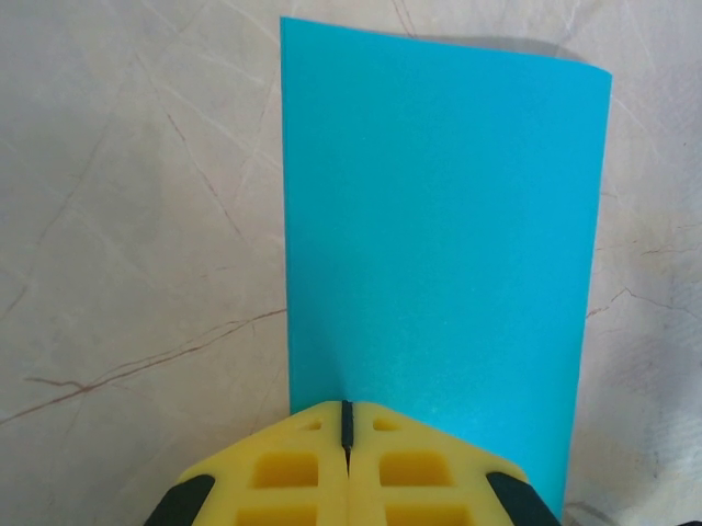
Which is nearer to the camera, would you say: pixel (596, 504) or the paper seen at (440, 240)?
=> The paper seen at (440, 240)
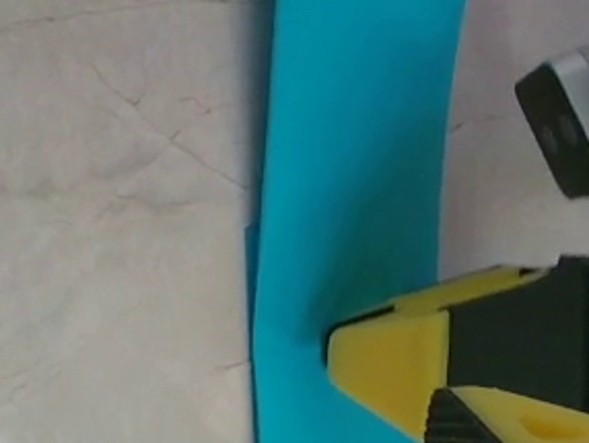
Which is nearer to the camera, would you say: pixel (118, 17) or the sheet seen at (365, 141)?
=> Pixel (118, 17)
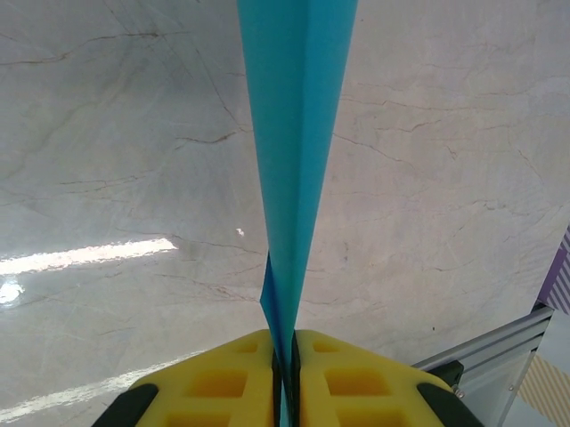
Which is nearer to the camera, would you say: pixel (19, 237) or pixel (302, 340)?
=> Pixel (302, 340)
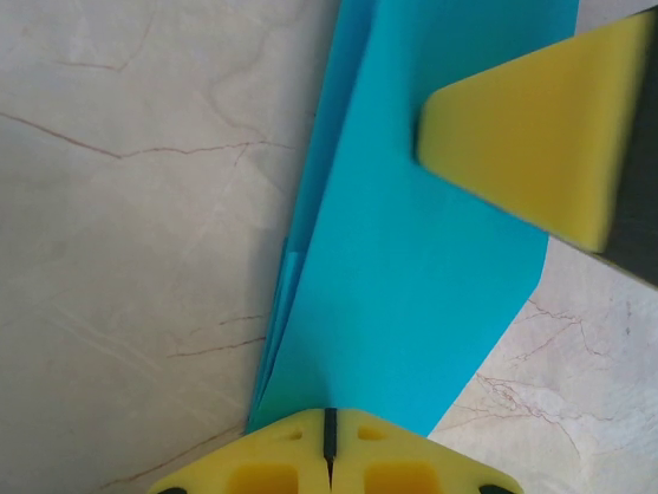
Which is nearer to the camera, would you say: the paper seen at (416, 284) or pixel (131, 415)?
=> Pixel (131, 415)
